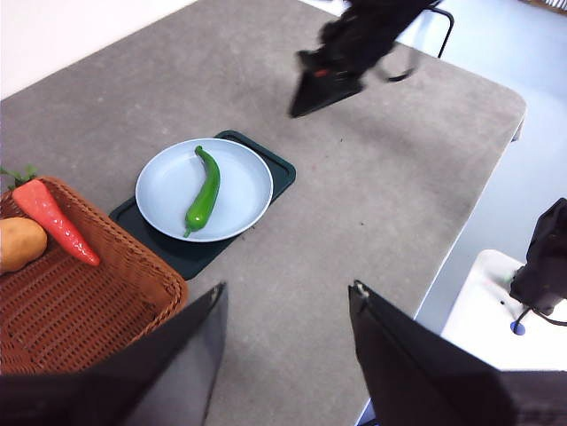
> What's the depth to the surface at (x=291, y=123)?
0.736m
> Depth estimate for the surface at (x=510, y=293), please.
0.561m
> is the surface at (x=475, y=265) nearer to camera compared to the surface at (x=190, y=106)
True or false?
true
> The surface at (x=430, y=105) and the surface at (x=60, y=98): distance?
0.692m
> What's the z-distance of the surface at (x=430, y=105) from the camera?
0.798m
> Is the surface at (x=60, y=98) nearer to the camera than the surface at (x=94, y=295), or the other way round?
the surface at (x=94, y=295)
